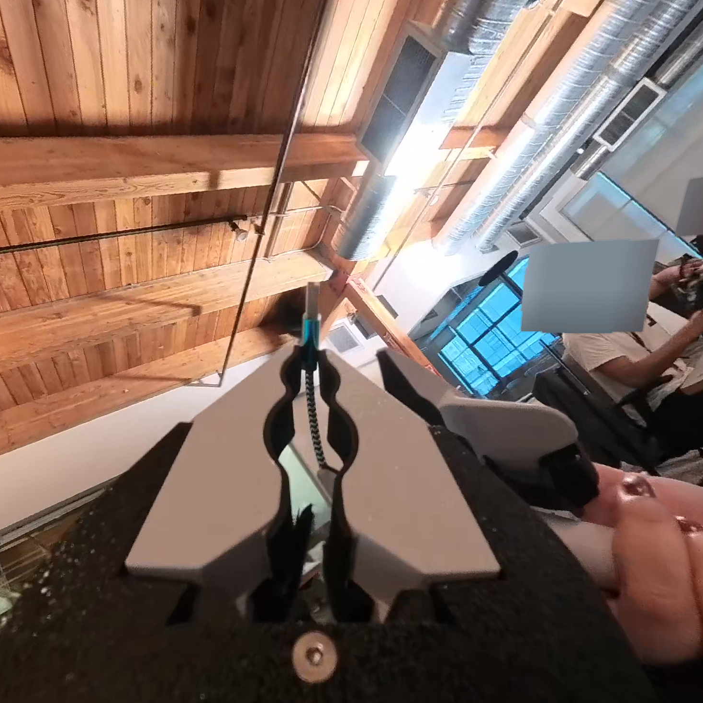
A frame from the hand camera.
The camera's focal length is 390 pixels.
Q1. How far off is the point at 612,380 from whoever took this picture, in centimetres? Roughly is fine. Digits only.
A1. 190

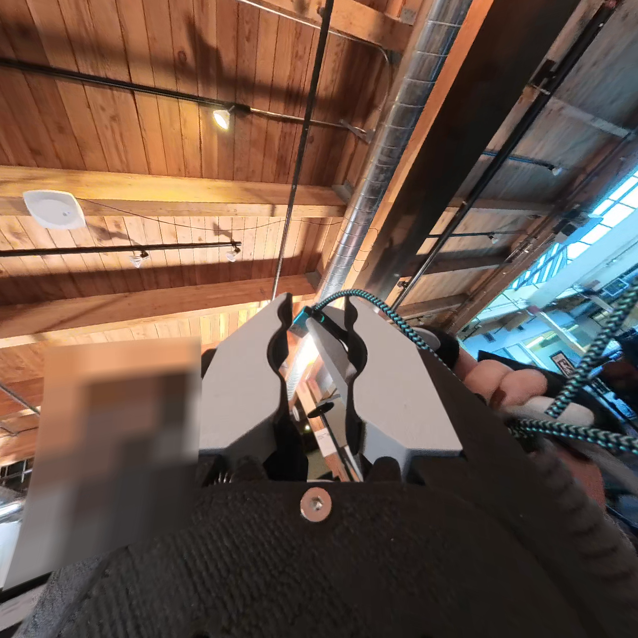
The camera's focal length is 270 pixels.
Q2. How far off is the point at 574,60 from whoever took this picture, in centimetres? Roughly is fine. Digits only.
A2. 236

